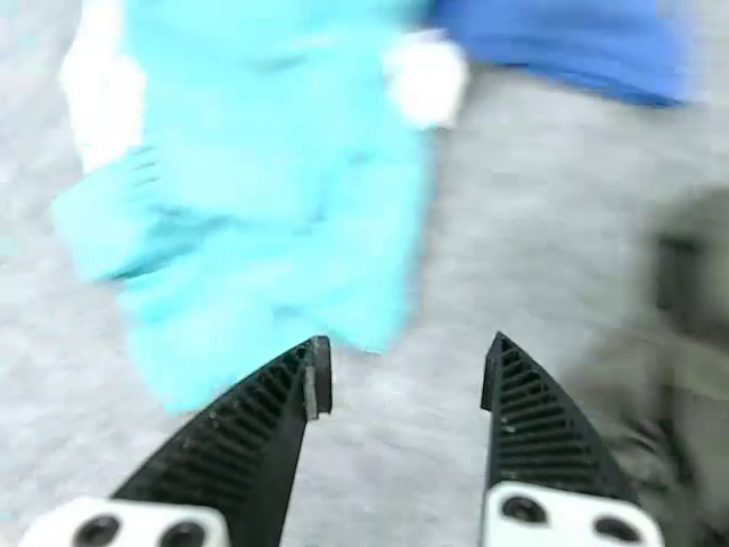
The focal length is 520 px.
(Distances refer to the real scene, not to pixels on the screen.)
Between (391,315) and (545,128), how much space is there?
10.7cm

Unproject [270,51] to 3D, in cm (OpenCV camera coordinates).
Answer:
(-3.4, -9.2, 22.1)

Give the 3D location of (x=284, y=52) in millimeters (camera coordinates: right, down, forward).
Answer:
(-29, -91, 221)

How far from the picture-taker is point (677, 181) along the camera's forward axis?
0.771 feet

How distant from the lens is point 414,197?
0.746ft

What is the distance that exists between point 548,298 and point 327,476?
0.139 metres

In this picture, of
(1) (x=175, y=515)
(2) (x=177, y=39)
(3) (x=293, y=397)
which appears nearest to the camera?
(1) (x=175, y=515)

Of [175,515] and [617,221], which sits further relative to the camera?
[617,221]

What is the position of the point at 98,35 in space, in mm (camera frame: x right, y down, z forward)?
(-108, -99, 222)

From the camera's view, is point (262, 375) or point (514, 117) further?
point (514, 117)

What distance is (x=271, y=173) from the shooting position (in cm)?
22.4

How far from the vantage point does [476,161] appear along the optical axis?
0.760ft

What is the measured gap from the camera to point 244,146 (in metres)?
0.225

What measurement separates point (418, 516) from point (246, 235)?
0.166 m

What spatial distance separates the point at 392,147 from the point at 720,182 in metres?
0.151

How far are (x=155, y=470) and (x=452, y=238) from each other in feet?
0.584

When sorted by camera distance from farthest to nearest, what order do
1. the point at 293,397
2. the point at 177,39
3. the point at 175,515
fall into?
1. the point at 177,39
2. the point at 293,397
3. the point at 175,515

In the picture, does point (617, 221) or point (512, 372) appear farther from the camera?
point (617, 221)

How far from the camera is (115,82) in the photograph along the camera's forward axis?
0.738ft

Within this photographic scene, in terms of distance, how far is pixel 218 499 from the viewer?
80 millimetres

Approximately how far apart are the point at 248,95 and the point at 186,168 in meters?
0.042

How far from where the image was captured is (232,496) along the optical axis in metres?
0.081

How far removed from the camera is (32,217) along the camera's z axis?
251 mm
